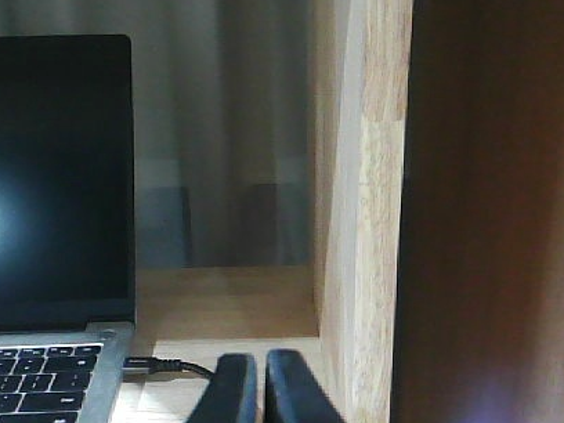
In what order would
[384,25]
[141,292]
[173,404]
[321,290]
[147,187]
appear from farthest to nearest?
[147,187], [141,292], [321,290], [173,404], [384,25]

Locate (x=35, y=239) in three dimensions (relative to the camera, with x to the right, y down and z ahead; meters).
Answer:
(-0.181, 0.021, 0.499)

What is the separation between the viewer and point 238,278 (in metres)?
0.598

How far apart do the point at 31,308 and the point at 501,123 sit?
0.351 m

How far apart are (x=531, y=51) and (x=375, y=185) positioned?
0.181 m

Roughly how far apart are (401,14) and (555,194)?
17.3 cm

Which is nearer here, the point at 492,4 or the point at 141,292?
the point at 492,4

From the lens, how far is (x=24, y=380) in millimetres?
427

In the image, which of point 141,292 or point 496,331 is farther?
point 141,292

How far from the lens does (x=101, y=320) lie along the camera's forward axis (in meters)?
0.494

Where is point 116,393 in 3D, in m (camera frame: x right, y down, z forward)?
(-0.102, 0.113, 0.417)

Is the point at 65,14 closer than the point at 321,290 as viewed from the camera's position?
No

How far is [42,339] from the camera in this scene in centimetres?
47.3

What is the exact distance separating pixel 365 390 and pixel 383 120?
124mm

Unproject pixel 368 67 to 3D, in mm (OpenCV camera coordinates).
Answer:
(33, -55, 264)

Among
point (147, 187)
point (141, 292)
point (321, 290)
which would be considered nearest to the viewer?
point (321, 290)

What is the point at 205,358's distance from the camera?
470mm

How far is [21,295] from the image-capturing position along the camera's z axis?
0.495 meters

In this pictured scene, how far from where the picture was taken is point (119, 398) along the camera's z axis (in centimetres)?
42.9

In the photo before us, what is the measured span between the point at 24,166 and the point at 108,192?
2.54 inches

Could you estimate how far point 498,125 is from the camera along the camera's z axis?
1.486 feet

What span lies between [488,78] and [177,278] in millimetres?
306

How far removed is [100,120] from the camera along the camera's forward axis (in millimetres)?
511
